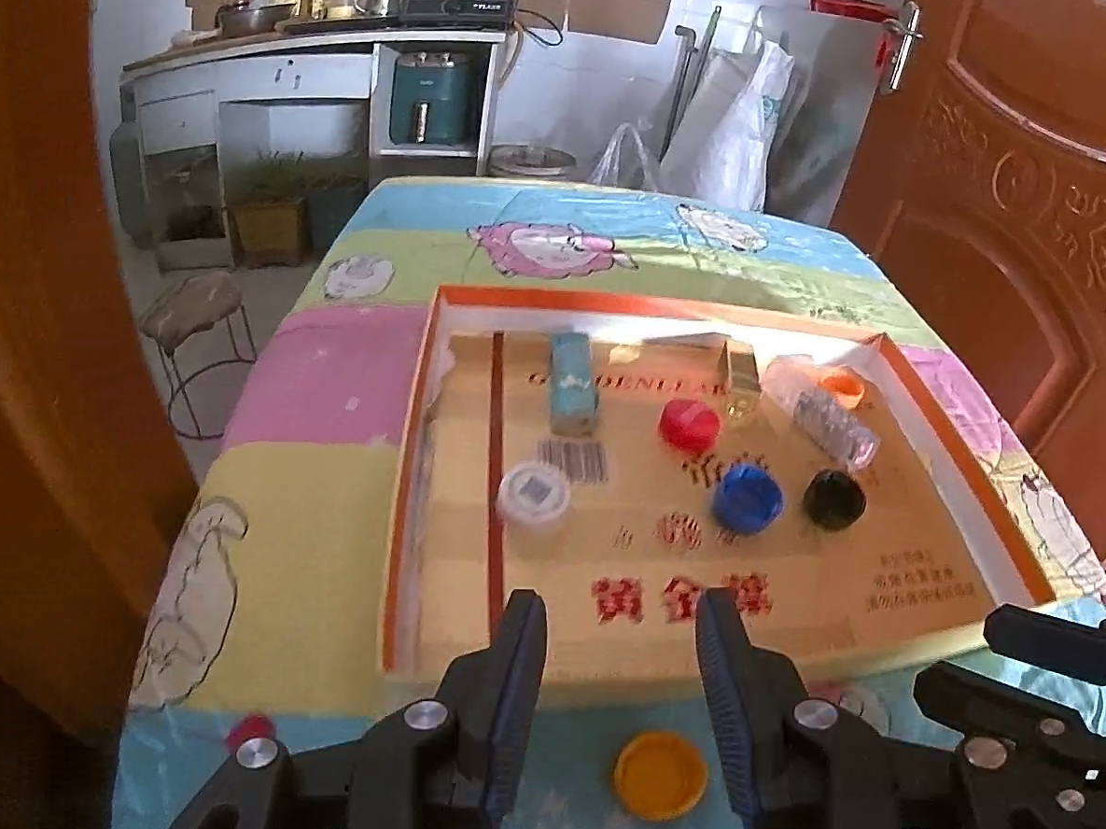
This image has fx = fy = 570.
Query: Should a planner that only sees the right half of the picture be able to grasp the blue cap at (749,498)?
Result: yes
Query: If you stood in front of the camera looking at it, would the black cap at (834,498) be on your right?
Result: no
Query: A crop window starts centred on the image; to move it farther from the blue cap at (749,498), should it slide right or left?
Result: left
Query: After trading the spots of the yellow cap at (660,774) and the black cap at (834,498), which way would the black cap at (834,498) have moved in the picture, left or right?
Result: left
